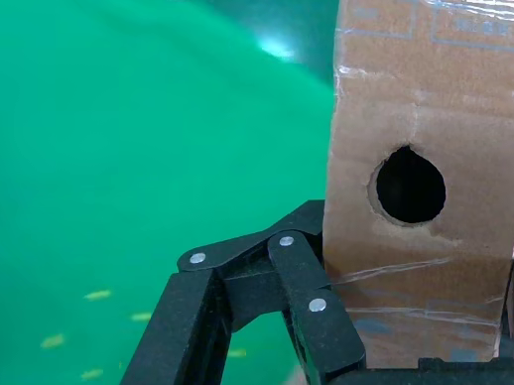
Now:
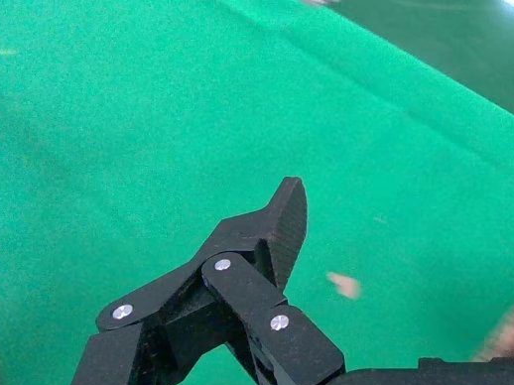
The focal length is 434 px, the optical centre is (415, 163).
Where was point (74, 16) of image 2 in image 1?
out of view
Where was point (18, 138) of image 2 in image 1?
out of view
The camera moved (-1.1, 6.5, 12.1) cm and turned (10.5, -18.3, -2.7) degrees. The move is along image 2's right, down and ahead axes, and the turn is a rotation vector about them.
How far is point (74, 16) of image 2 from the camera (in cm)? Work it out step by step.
Same point in image 1: out of view, so can't triangulate
Depth by eye ≈ 67.1 cm
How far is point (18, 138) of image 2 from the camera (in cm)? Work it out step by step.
Same point in image 1: out of view, so can't triangulate
Depth by eye ≈ 57.4 cm
